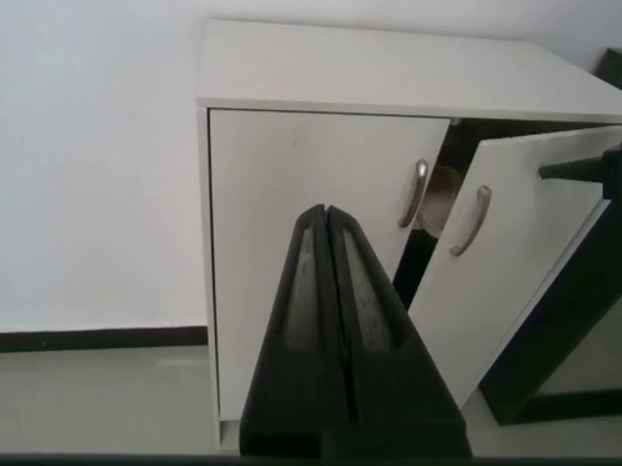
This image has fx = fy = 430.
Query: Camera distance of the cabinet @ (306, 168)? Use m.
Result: 0.466 m
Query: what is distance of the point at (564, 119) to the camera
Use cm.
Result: 49.9 cm
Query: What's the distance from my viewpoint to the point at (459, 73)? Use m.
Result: 0.555 m
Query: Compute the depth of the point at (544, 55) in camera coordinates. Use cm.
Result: 68.9 cm
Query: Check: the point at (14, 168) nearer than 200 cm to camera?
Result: Yes
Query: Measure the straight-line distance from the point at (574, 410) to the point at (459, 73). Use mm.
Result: 1023 mm
